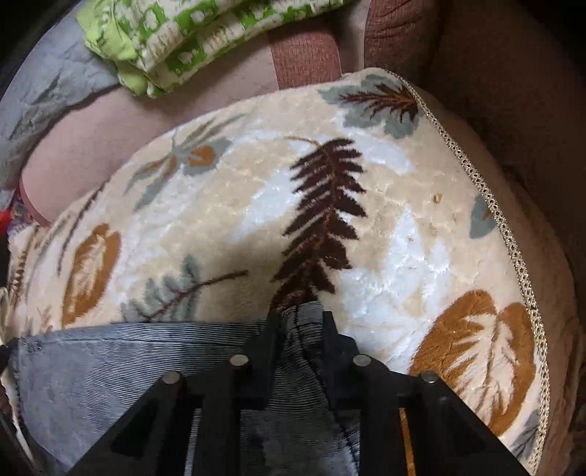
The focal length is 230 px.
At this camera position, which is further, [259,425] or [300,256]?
[300,256]

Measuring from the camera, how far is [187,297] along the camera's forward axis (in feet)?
0.475

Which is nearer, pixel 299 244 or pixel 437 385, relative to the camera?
pixel 437 385

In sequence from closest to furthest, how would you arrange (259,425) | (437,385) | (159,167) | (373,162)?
(437,385) < (259,425) < (373,162) < (159,167)

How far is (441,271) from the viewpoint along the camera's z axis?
0.127 metres

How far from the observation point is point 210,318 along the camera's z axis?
13.8cm

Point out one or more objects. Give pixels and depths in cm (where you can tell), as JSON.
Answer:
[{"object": "blanket", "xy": [403, 238], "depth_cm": 14.0}, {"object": "brown sofa", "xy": [494, 92]}, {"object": "green-and-white patterned cloth", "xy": [175, 40]}, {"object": "pants", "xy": [109, 366]}]

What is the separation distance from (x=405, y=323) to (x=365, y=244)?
0.057 metres

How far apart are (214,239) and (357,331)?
0.118 metres

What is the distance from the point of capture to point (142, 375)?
10.8 centimetres

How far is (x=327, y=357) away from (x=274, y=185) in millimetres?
135

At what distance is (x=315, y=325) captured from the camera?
119 millimetres

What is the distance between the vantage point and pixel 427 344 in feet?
0.365

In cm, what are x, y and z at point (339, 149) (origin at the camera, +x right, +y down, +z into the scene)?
(3.7, -9.4, 17.8)

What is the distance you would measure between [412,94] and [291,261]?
0.270 meters

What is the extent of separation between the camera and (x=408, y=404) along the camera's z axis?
0.061m

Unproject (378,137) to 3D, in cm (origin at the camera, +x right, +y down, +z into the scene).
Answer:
(7.7, -11.2, 18.0)

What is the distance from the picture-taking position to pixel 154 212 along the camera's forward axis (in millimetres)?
186
